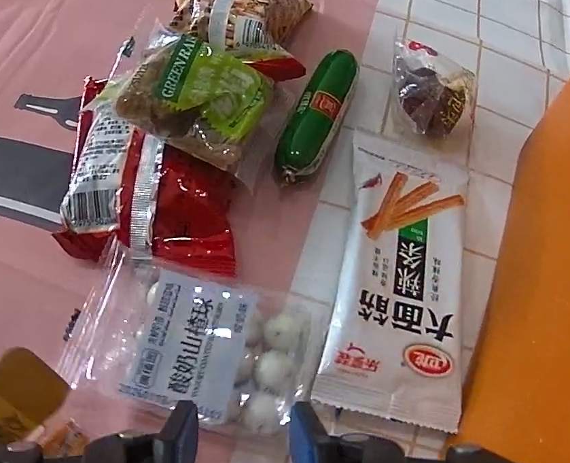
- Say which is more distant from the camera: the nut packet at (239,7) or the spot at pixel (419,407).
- The farther one is the nut packet at (239,7).
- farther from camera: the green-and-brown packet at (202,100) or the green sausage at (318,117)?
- The green sausage lies farther out.
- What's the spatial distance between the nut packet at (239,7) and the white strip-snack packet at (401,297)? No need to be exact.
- approx 16 centimeters
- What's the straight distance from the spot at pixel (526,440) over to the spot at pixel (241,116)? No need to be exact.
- Around 17 centimeters, point to point.
